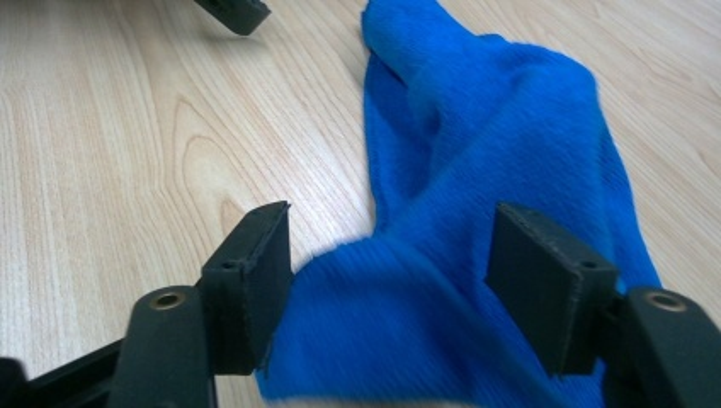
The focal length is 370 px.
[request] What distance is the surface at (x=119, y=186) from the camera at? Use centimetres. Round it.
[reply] 17cm
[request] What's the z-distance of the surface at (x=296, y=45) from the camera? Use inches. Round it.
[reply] 9in
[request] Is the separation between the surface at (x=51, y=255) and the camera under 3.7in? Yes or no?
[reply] No
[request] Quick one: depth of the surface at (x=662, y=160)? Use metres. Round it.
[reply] 0.19m
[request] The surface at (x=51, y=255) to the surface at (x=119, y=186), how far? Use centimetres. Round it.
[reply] 4cm
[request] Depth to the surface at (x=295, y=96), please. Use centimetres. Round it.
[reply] 20cm
